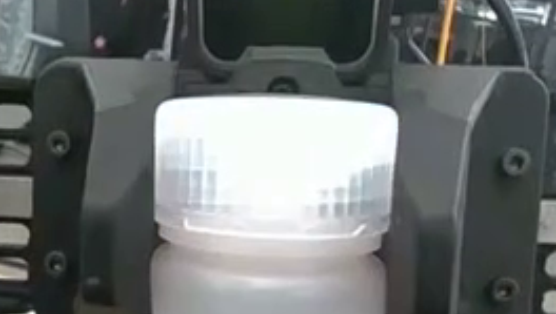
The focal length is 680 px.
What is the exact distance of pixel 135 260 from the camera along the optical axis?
95 mm

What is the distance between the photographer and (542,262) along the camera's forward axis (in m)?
0.152

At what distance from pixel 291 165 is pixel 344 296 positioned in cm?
1.7

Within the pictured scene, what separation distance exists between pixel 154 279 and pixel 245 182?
0.019 meters

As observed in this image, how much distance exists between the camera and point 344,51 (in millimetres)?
164

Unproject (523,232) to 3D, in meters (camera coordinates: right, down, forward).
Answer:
(0.044, 0.014, 0.130)

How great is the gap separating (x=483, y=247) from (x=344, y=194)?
0.055 meters

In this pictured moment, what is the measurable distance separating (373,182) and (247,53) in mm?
84

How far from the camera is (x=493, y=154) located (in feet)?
0.422

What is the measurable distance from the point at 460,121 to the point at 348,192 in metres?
0.039

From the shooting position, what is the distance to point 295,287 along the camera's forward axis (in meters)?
0.080

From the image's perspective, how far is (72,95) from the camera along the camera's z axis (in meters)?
0.137

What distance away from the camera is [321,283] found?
0.081m

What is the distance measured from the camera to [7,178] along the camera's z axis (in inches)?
5.88

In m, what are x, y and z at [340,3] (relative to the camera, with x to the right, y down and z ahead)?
(0.014, -0.035, 0.164)

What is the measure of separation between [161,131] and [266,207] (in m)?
0.018

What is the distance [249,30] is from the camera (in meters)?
0.166

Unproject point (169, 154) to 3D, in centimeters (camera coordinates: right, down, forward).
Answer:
(-1.4, 0.0, 8.5)
